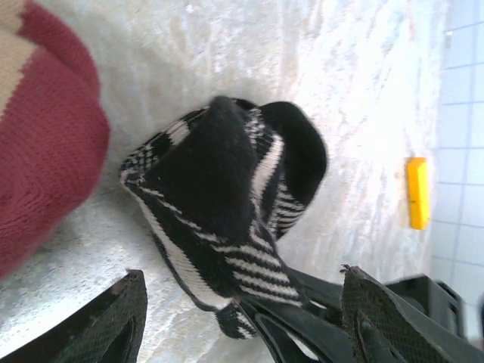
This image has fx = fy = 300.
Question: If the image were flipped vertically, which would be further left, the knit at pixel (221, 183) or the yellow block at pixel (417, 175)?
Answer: The knit.

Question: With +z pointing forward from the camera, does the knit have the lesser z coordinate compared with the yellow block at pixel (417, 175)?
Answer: Yes.

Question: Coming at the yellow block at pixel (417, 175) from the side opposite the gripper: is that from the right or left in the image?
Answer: Right.

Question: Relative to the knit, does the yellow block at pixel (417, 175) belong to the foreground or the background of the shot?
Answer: The background.

